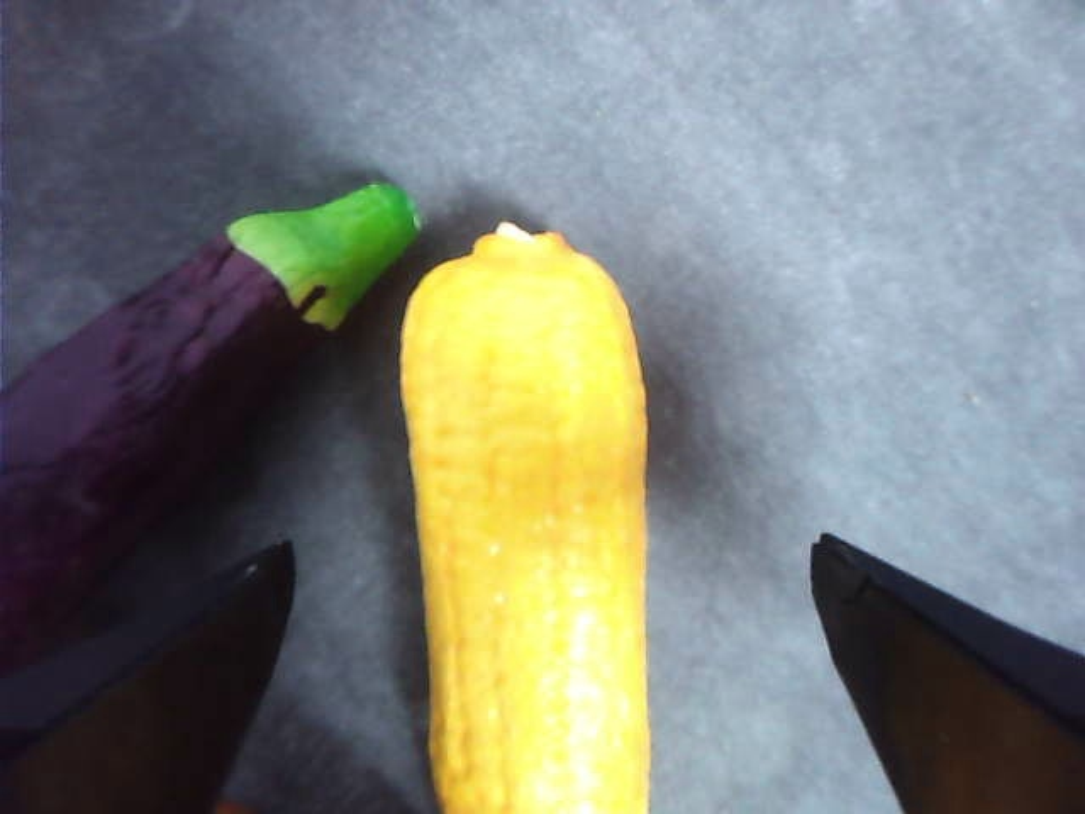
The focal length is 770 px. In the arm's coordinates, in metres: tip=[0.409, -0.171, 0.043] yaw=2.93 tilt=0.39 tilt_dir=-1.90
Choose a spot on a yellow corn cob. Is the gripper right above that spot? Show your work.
Yellow corn cob: at (529, 526)
Going straight down, the gripper lands at: (554, 563)
Offset right in the image ~ -0.004 m
Offset up in the image ~ 0.007 m
Image right, in the arm's axes = (cos(yaw), sin(yaw)) = (cos(2.93), sin(2.93)) = (-0.978, 0.210)
Image up, in the arm's axes = (-sin(yaw), cos(yaw)) = (-0.210, -0.978)
Move = offset right * image right + offset up * image up = -0.004 * (-0.978, 0.210) + 0.007 * (-0.210, -0.978) = (0.002, -0.008) m
Target = tip + move = (0.409, -0.171) + (0.002, -0.008) = (0.411, -0.179) m
Distance to move = sqrt(0.002**2 + (-0.008)**2) = 0.008 m
Lined up (within 0.02 m)? 0.008 < 0.02, so yes
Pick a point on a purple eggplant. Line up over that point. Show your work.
Purple eggplant: at (153, 392)
Going straight down, the gripper lands at: (554, 563)
Offset right in the image ~ -0.068 m
Offset up in the image ~ 0.030 m
Image right, in the arm's axes = (cos(yaw), sin(yaw)) = (cos(2.93), sin(2.93)) = (-0.978, 0.210)
Image up, in the arm's axes = (-sin(yaw), cos(yaw)) = (-0.210, -0.978)
Move = offset right * image right + offset up * image up = -0.068 * (-0.978, 0.210) + 0.030 * (-0.210, -0.978) = (0.060, -0.044) m
Target = tip + move = (0.409, -0.171) + (0.060, -0.044) = (0.469, -0.215) m
Distance to move = sqrt(0.060**2 + (-0.044)**2) = 0.074 m
Lined up to begin with (within 0.02 m)? 0.074 >= 0.02, so no
